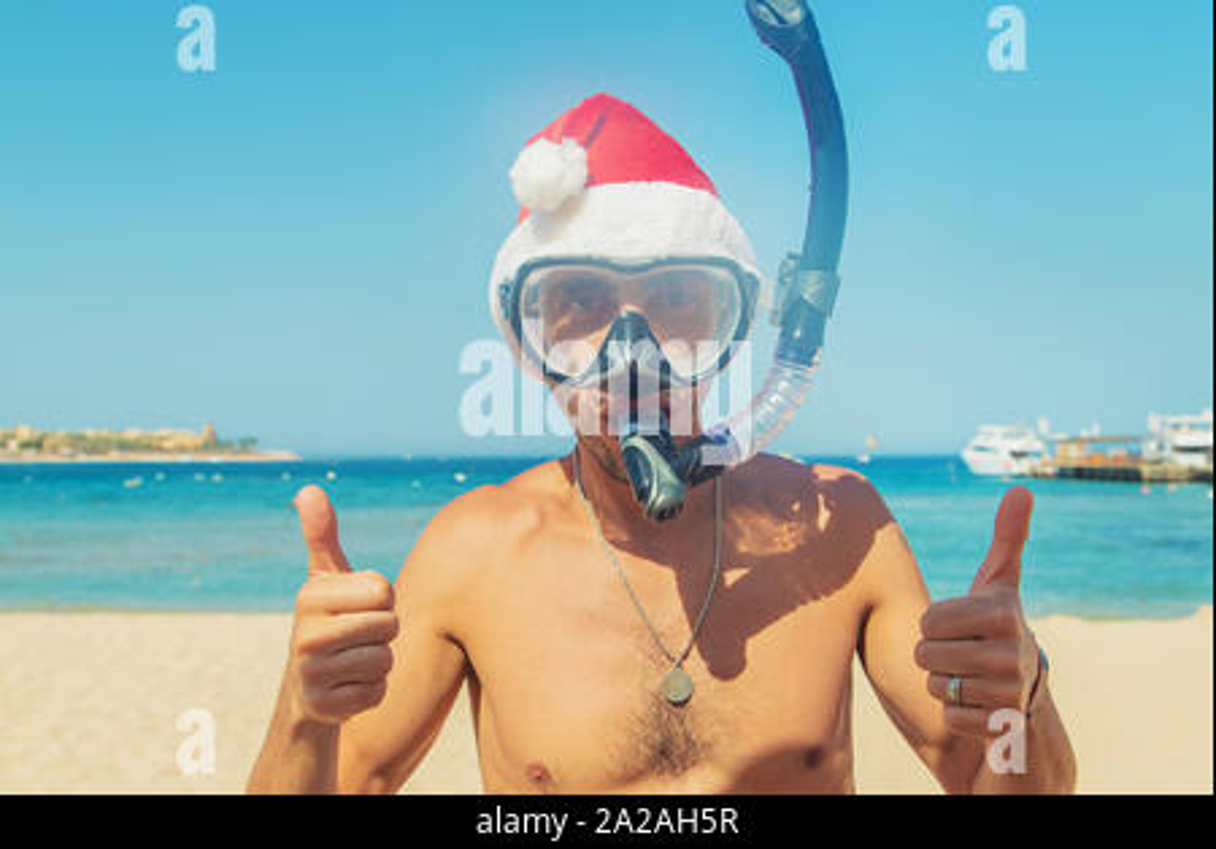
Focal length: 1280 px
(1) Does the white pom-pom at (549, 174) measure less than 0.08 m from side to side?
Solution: Yep.
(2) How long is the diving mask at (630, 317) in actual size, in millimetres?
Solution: Roughly 183 mm.
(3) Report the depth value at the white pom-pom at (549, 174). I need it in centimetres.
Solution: Approximately 94.4 cm.
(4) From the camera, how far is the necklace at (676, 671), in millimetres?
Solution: Approximately 957 mm.
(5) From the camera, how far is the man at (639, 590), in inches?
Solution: 39.3 in or so.
